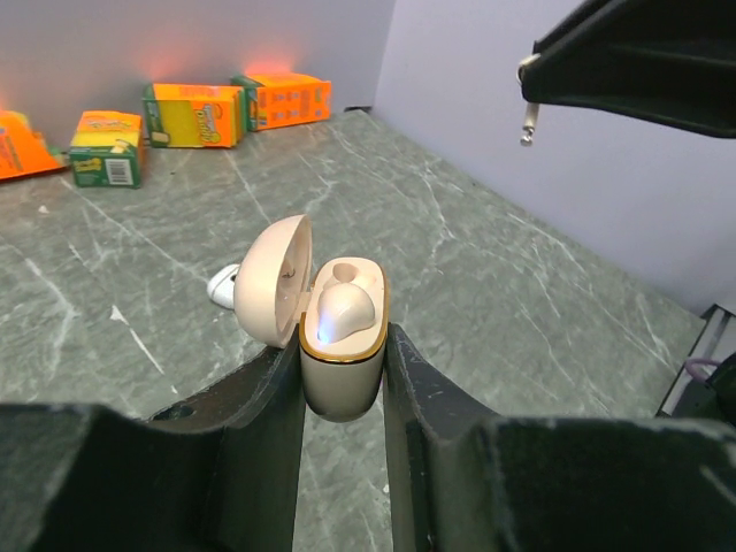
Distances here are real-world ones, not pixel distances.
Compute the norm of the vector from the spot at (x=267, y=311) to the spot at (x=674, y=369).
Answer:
582mm
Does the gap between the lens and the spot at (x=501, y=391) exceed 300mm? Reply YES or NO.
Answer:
YES
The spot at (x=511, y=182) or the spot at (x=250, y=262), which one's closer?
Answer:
the spot at (x=250, y=262)
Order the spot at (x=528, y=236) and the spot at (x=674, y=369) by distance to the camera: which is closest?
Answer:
the spot at (x=674, y=369)
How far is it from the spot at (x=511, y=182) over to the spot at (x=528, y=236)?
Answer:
154mm
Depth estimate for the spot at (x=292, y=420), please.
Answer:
108mm
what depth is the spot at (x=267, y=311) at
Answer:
105mm
